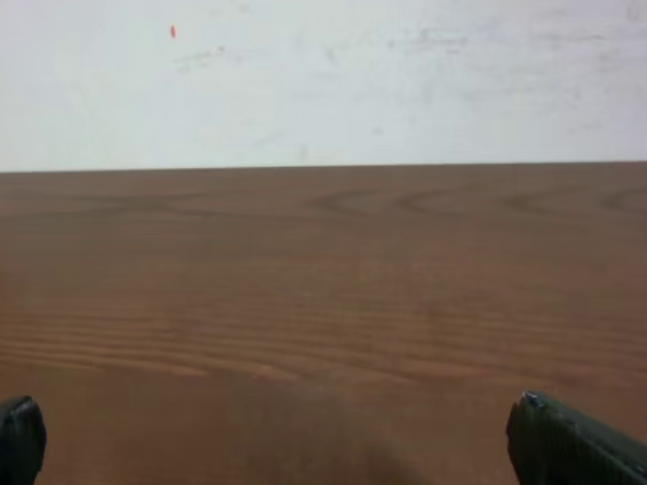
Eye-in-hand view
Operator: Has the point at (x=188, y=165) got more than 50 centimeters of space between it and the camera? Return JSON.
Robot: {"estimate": true}
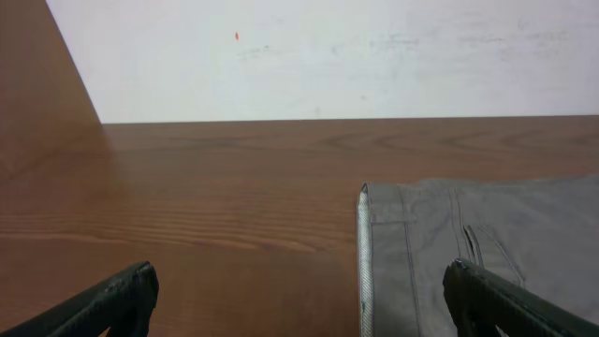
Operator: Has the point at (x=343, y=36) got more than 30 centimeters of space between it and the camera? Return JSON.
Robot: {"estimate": true}
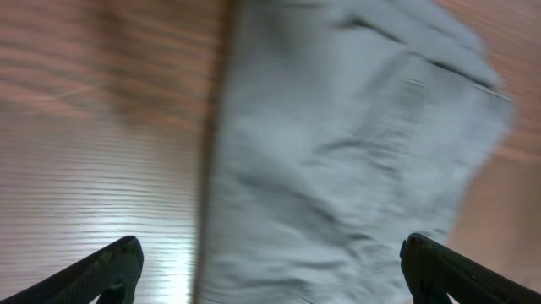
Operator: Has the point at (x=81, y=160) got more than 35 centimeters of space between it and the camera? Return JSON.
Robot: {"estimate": false}
